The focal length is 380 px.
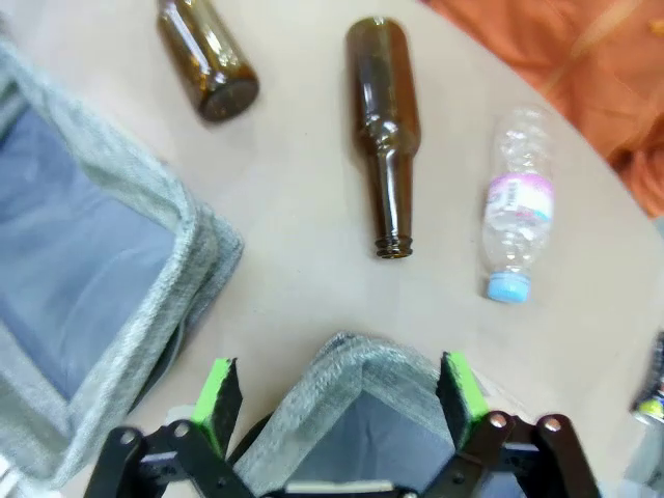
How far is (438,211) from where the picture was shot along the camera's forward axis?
295mm

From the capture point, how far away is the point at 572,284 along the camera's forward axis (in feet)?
1.00

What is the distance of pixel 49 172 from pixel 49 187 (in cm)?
1.4

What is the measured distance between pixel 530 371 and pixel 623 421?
6.75 inches

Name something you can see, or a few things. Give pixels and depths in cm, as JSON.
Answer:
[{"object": "small plastic bottle", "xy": [516, 208], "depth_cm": 25.6}]

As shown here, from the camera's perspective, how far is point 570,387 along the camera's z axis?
0.29 metres

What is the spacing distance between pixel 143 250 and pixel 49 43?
281mm

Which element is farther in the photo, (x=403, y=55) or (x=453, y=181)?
(x=453, y=181)

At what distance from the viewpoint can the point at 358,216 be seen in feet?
0.94

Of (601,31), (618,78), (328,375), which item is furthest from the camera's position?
(618,78)

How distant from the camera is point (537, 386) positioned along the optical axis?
0.939 feet

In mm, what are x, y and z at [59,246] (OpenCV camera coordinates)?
(-219, -8, 244)

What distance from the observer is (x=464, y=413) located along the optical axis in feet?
0.33

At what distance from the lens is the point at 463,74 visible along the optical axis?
0.32 m

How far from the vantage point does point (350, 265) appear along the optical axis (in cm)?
27.9

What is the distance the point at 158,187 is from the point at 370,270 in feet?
0.55

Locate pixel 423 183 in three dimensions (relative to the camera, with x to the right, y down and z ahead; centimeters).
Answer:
(7.5, -6.0, 29.7)

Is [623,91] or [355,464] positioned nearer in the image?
[355,464]
